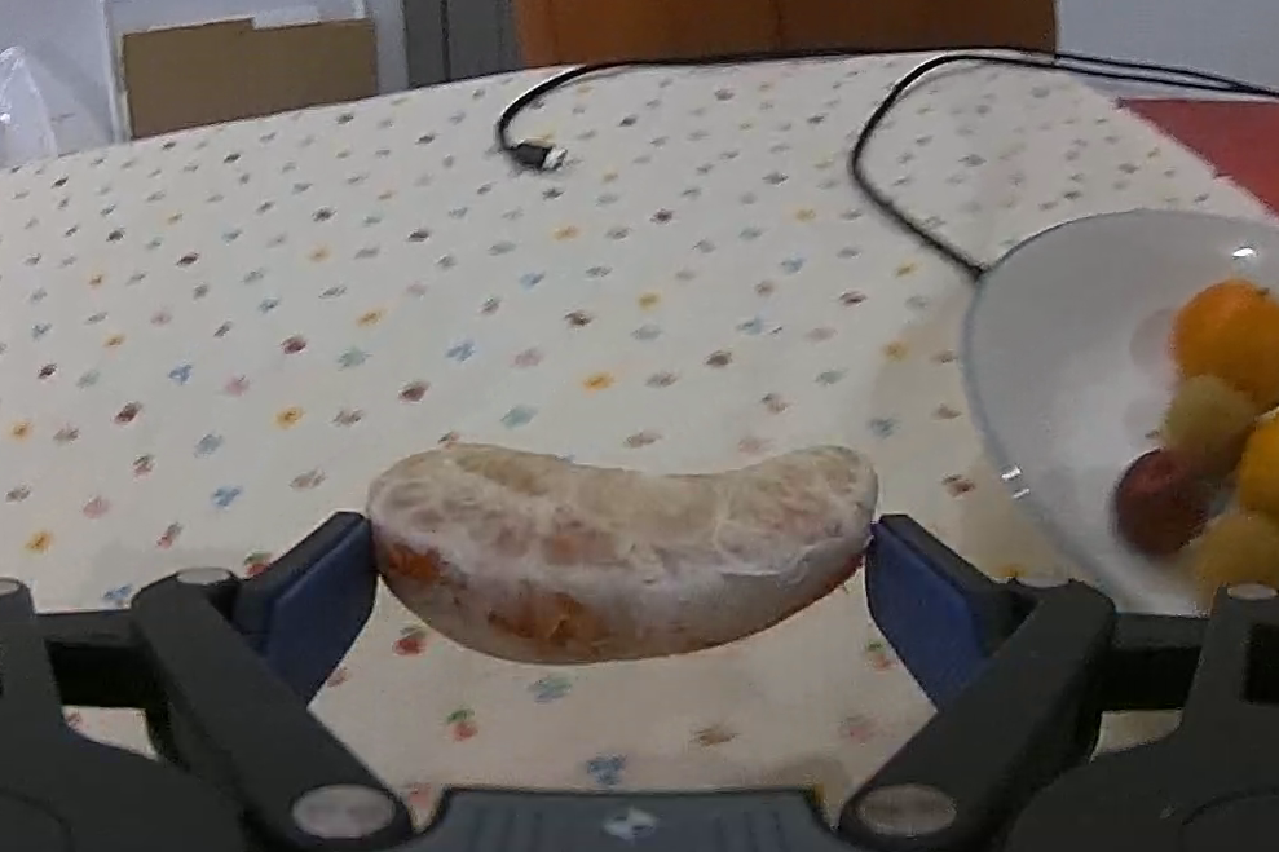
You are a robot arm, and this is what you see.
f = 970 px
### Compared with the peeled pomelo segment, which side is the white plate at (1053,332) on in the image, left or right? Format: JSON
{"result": "right"}

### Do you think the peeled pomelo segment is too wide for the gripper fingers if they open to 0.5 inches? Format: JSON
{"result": true}

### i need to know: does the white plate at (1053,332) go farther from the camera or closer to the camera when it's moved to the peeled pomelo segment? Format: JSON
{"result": "closer"}

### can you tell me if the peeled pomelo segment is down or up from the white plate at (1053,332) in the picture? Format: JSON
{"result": "down"}

